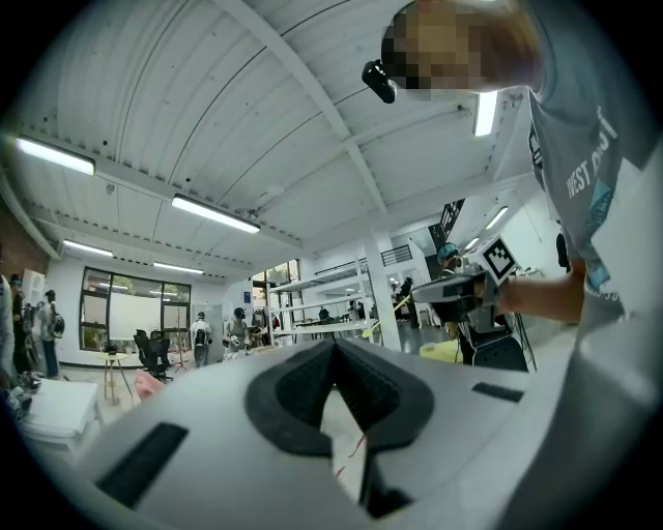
Weighing point (404,212) against point (204,249) for camera distance, the nearer is point (404,212).
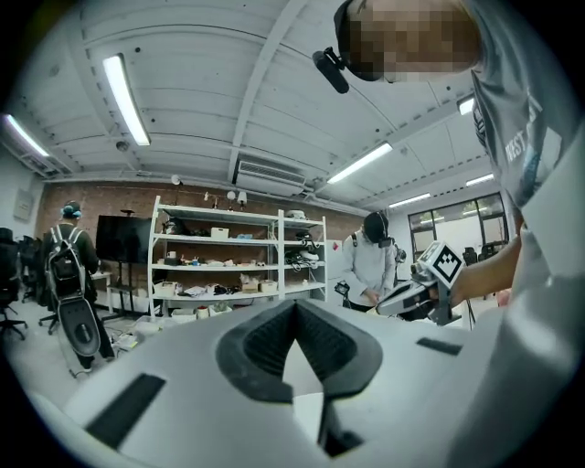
Weighing point (333,209) against point (258,210) for camera distance, the nearer is point (258,210).
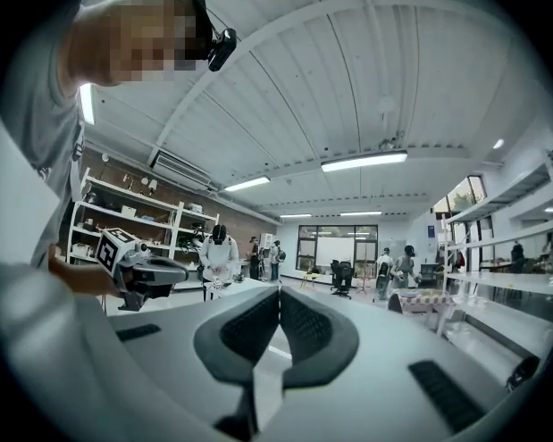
Weighing point (393,185) against point (316,246) for camera distance, the nearer is point (393,185).
